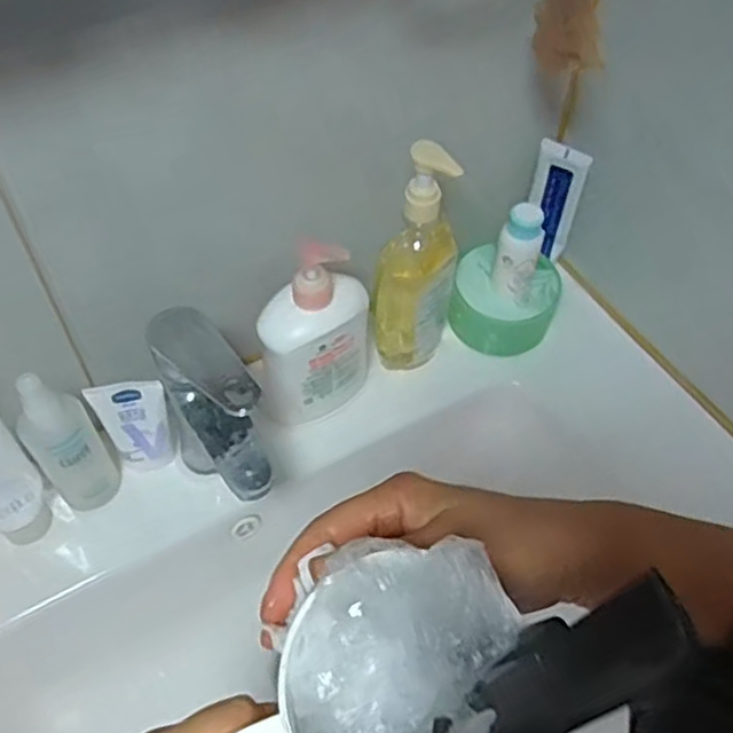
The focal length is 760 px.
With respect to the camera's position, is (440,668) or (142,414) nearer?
(440,668)

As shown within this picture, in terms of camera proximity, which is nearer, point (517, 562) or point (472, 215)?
point (517, 562)

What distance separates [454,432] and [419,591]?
45.5 cm

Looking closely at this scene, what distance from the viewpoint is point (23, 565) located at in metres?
0.61

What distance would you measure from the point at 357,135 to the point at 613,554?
399 mm

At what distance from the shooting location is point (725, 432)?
2.149ft

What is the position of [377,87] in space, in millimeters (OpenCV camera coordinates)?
(8, -209, 569)

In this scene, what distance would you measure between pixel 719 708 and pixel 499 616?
142mm

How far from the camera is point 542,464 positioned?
2.242 ft

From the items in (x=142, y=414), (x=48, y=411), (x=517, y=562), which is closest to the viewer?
(x=517, y=562)

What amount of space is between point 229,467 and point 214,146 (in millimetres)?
251

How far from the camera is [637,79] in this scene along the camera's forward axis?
59.4 cm

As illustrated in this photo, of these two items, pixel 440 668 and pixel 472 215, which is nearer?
pixel 440 668

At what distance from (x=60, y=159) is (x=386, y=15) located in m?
0.25

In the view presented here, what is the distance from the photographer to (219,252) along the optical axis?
646 mm

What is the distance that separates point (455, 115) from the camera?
0.61m

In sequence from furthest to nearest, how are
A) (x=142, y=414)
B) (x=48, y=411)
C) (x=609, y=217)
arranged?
(x=609, y=217) > (x=142, y=414) > (x=48, y=411)

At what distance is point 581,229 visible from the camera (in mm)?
709

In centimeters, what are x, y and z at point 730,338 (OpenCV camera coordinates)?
(29.7, -2.3, 61.9)

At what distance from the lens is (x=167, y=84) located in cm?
53.3

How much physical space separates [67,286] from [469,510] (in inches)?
16.35

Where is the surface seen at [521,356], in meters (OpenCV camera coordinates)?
(0.142, -0.009, 0.693)

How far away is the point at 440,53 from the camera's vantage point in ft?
1.85
